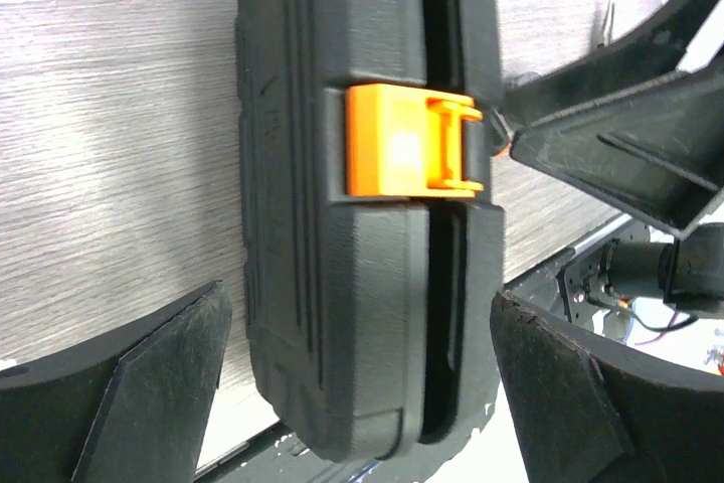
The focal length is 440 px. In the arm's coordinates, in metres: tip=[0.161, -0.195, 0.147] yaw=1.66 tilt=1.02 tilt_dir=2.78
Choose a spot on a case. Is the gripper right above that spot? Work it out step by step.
Case: at (346, 252)
Spot straight below the gripper: (359, 296)
Error right in the image: about -0.008 m
Error up in the image: about 0.016 m
Image right, in the arm's axes = (cos(yaw), sin(yaw)) = (cos(1.66), sin(1.66)) = (-0.089, 0.996)
Image up, in the arm's axes = (-sin(yaw), cos(yaw)) = (-0.996, -0.089)
Move = error right * image right + error up * image up = -0.008 * (-0.089, 0.996) + 0.016 * (-0.996, -0.089) = (-0.015, -0.009) m
New position = tip + move = (0.161, -0.195) + (-0.015, -0.009) = (0.146, -0.204) m
Length of the move = sqrt((-0.015)^2 + (-0.009)^2) = 0.017 m
Lined up (within 0.02 m)? 0.017 < 0.02, so yes
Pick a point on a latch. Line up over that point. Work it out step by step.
Latch: at (395, 152)
Spot straight below the gripper: (359, 296)
Error right in the image: about 0.005 m
Error up in the image: about 0.048 m
Image right, in the arm's axes = (cos(yaw), sin(yaw)) = (cos(1.66), sin(1.66)) = (-0.089, 0.996)
Image up, in the arm's axes = (-sin(yaw), cos(yaw)) = (-0.996, -0.089)
Move = error right * image right + error up * image up = 0.005 * (-0.089, 0.996) + 0.048 * (-0.996, -0.089) = (-0.048, 0.001) m
New position = tip + move = (0.161, -0.195) + (-0.048, 0.001) = (0.113, -0.194) m
Length of the move = sqrt((-0.048)^2 + 0.001^2) = 0.048 m
Already lined up (within 0.02 m)? 0.048 >= 0.02, so no
